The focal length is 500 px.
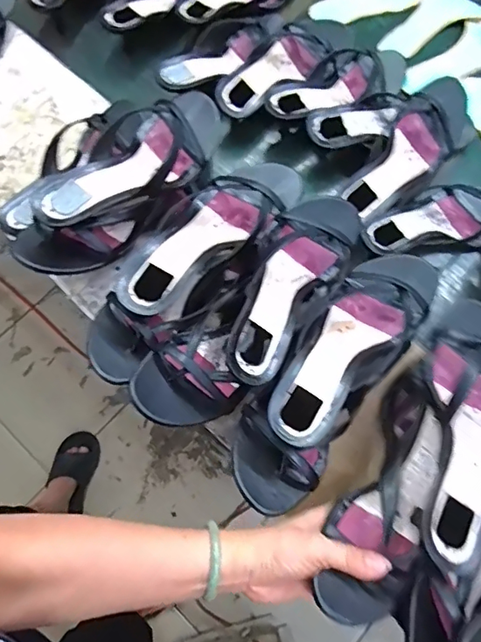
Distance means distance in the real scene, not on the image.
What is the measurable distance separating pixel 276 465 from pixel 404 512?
0.123 m

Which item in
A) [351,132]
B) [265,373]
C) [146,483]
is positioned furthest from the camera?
[146,483]

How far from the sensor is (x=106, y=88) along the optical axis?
0.781 metres

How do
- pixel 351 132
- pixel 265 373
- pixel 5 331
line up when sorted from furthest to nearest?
pixel 5 331 > pixel 351 132 > pixel 265 373

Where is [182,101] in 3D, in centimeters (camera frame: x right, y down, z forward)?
(-6.8, -25.9, 59.2)

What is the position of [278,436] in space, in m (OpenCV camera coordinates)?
(0.033, 0.101, 0.439)

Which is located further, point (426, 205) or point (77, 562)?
point (426, 205)

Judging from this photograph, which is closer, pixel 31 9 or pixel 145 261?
pixel 145 261

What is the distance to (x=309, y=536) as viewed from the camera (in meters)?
0.402

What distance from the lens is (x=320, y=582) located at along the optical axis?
40.3 cm

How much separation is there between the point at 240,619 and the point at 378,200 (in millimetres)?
1028

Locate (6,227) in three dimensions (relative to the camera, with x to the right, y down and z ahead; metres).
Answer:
(-0.265, -0.106, 0.571)

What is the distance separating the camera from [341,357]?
0.487 meters

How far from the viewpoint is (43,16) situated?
0.775 meters

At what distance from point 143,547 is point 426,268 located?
0.387m

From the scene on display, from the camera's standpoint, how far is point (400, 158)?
0.659 m

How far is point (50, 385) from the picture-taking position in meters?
1.356

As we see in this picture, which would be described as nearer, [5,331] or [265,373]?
[265,373]

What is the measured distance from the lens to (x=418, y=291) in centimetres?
53.4

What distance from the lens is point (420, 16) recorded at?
788mm

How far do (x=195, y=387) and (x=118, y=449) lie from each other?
2.955 ft

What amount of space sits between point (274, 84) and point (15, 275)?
1.055m

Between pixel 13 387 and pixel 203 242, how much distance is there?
103.3cm
